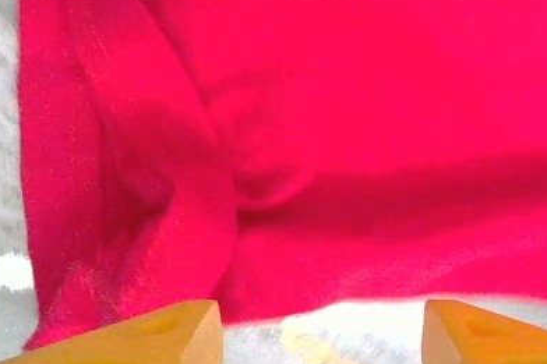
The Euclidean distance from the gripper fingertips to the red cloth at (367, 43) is 4.1in.
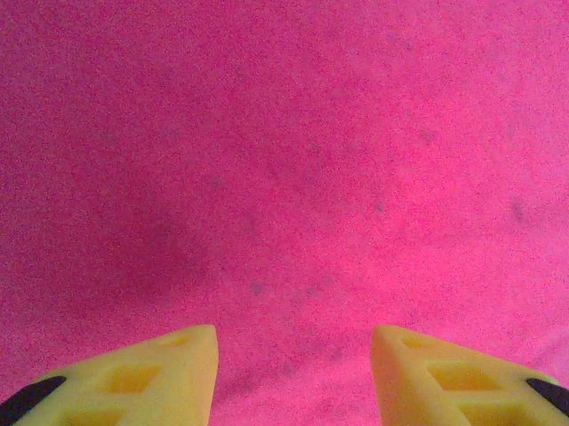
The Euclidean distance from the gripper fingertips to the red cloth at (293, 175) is 2.0in.
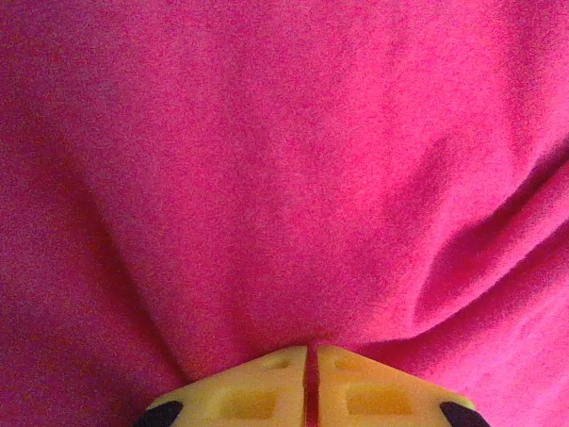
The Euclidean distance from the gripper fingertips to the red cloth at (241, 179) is 2.1in.
